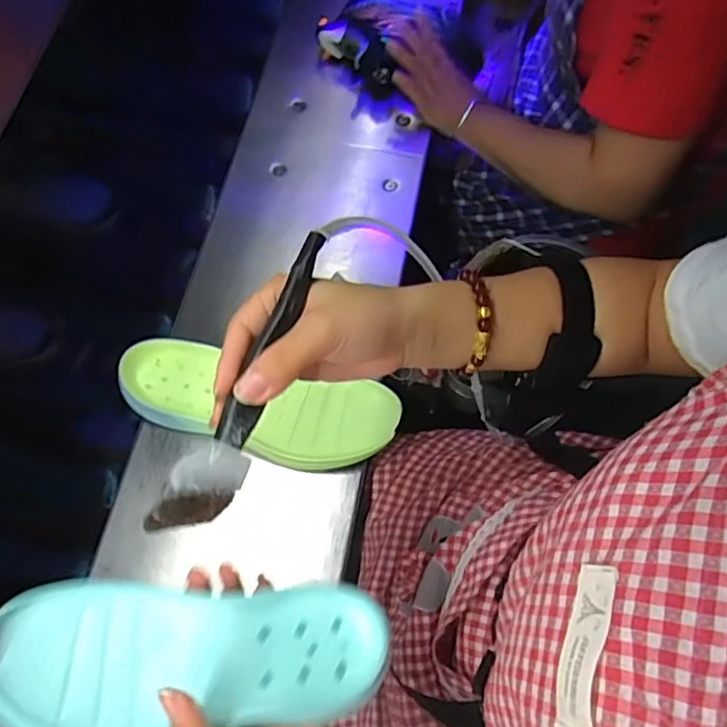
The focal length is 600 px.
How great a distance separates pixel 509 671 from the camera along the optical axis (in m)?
0.292

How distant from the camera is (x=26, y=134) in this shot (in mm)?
842

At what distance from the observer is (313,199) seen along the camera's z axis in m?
0.761

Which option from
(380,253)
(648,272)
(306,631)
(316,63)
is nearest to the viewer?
(306,631)

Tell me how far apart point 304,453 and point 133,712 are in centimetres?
31.7

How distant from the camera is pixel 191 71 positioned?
884 millimetres

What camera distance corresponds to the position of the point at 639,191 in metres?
0.616

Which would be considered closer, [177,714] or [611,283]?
[177,714]

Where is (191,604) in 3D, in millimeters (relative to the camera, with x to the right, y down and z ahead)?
(-96, 136, 332)

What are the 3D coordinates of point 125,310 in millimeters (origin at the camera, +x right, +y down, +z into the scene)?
(-284, -63, 728)

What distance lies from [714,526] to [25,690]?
31.1 centimetres

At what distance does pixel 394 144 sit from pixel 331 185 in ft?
0.470

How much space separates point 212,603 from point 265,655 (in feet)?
0.137

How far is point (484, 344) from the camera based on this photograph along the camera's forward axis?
354 mm

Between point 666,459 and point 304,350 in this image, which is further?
point 304,350

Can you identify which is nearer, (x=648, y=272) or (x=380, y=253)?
(x=648, y=272)

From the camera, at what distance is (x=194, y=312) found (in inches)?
29.90

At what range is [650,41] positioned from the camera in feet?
1.710

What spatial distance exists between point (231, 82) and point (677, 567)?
898mm

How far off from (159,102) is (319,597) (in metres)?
0.788

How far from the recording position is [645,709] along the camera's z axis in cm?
20.5

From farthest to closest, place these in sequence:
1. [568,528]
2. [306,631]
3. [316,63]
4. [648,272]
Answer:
1. [316,63]
2. [648,272]
3. [306,631]
4. [568,528]

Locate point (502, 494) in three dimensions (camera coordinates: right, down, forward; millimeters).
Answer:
(122, 116, 517)
